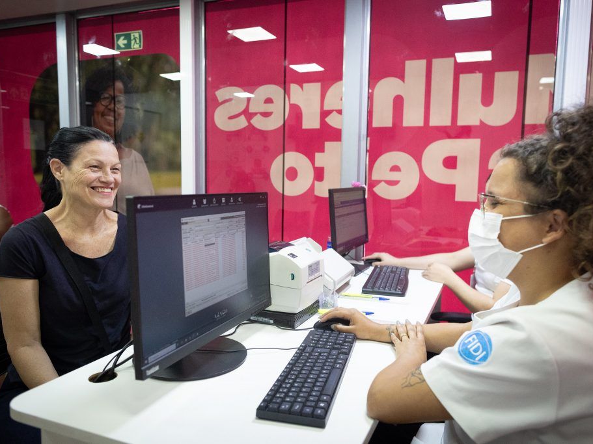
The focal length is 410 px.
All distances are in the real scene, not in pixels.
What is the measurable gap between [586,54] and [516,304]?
2421mm

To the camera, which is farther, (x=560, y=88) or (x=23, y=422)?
(x=560, y=88)

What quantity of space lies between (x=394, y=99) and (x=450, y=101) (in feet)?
1.36

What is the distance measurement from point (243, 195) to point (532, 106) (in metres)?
2.51

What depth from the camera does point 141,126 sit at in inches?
161

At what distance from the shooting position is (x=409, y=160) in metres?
3.22

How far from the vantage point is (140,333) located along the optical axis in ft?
3.02

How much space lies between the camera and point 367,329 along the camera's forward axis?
142cm

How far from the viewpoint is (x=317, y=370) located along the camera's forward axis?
1.13 meters

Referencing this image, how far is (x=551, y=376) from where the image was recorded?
776 mm

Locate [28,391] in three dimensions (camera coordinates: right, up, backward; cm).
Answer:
(-67, -43, -106)

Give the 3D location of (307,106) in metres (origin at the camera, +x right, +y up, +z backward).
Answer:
(0.09, 0.97, -3.47)

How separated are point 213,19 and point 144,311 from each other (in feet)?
11.4

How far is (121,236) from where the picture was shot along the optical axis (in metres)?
1.76

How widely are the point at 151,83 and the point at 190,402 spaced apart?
3652 millimetres

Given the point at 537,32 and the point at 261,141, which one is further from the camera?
the point at 261,141

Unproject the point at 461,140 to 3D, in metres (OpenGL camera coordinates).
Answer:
(1.23, 0.61, -3.06)

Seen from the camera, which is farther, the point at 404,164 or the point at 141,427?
the point at 404,164

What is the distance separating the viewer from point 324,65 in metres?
3.37

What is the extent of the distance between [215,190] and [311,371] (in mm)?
2978

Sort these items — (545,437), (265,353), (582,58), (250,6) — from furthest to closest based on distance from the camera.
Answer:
(250,6) → (582,58) → (265,353) → (545,437)

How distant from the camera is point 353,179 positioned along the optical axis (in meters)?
3.33

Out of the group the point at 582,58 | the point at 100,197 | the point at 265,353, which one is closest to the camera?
the point at 265,353
